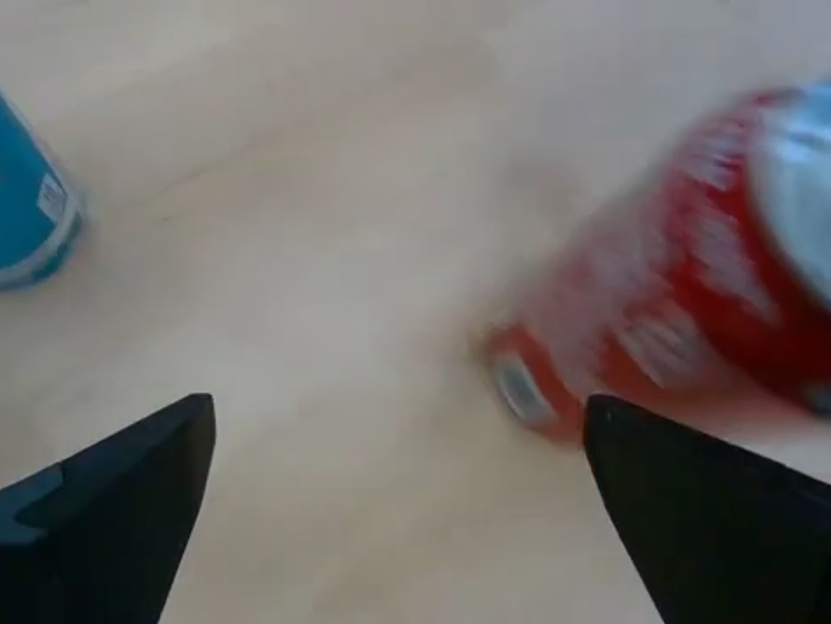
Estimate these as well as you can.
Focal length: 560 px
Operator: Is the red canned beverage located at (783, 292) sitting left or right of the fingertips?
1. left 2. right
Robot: 2. right
